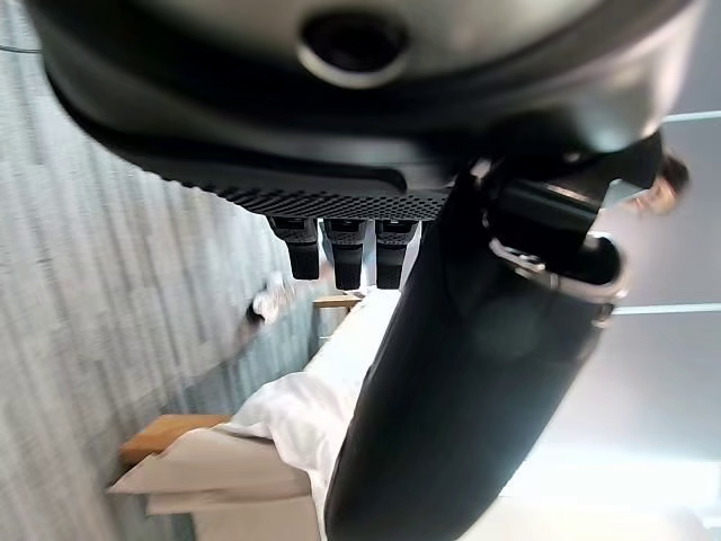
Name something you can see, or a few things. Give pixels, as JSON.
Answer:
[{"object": "duvet", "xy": [304, 405]}]

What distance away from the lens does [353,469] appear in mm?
90

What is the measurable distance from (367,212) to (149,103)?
0.191ft

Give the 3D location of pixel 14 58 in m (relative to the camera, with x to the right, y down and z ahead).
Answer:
(-0.672, -0.418, 0.609)

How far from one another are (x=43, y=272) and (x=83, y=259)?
8.5 cm

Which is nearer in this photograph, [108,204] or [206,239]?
[108,204]

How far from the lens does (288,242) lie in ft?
0.51

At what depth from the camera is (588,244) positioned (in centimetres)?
6.9

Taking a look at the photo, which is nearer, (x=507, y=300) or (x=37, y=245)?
(x=507, y=300)

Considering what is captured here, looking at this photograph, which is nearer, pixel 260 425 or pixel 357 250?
pixel 357 250

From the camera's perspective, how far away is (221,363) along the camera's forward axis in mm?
1154

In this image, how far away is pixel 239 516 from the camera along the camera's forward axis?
0.88m

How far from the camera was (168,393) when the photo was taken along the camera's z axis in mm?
933

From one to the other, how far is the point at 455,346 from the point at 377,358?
0.077ft

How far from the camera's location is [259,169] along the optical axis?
65 millimetres

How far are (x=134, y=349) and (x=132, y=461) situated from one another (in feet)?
0.85

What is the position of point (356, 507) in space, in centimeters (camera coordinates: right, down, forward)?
(-0.5, 5.8, 9.0)

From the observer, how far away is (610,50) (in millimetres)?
45
